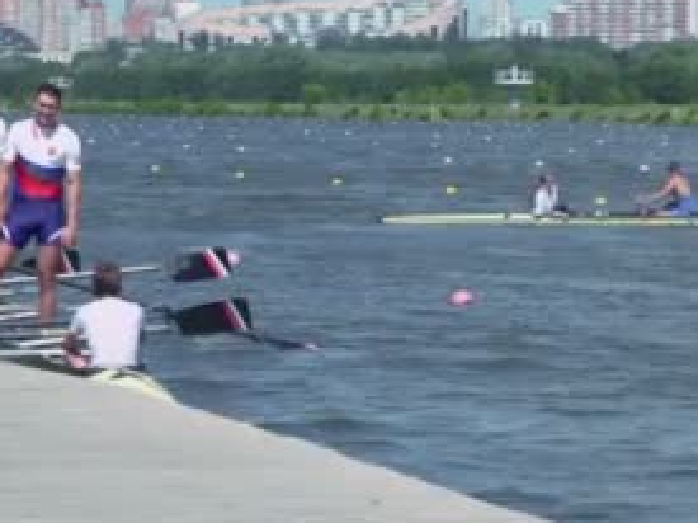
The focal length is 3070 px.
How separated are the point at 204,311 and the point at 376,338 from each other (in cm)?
809

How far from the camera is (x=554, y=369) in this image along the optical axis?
2355 cm

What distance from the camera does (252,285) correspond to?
1339 inches

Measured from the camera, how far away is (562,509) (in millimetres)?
15427

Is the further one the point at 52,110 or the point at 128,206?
the point at 128,206

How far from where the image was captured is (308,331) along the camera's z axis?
27.5 metres

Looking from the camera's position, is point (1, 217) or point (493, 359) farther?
point (493, 359)

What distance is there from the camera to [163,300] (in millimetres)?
30883

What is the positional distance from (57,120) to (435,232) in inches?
1021

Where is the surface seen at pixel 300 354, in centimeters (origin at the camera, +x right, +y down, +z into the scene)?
(-39, 75, 2490)

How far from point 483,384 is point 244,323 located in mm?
3875

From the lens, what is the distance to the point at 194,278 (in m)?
20.0

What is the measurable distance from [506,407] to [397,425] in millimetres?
1341

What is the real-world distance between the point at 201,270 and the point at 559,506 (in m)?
5.03

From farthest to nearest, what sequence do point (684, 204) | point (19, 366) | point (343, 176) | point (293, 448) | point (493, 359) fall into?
1. point (343, 176)
2. point (684, 204)
3. point (493, 359)
4. point (19, 366)
5. point (293, 448)

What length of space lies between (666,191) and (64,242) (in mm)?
25725

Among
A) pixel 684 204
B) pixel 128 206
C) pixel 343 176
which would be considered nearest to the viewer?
pixel 684 204

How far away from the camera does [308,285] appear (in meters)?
33.9

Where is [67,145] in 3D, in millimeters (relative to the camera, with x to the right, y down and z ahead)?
(-1582, -648, 17325)

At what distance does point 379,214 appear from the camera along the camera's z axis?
5215cm

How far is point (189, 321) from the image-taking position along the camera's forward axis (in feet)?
61.3

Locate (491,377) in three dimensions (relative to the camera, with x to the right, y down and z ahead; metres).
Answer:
(1.06, 0.86, 22.95)

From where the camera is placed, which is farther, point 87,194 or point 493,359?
point 87,194
